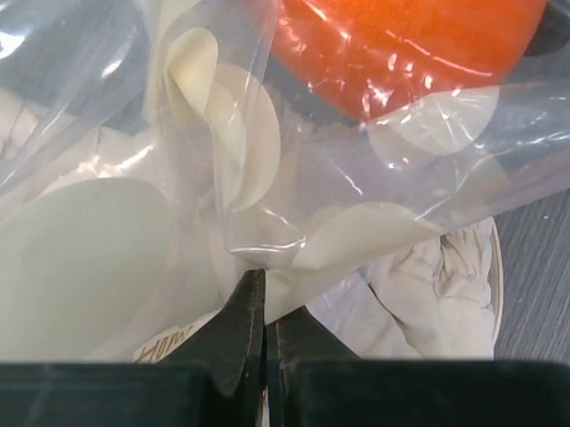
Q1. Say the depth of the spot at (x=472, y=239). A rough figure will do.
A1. Around 0.21 metres.

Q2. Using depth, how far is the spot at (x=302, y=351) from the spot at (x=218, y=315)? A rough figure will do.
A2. Just about 0.03 metres.

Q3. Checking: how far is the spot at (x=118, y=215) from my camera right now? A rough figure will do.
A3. The spot at (x=118, y=215) sits about 0.18 metres away.

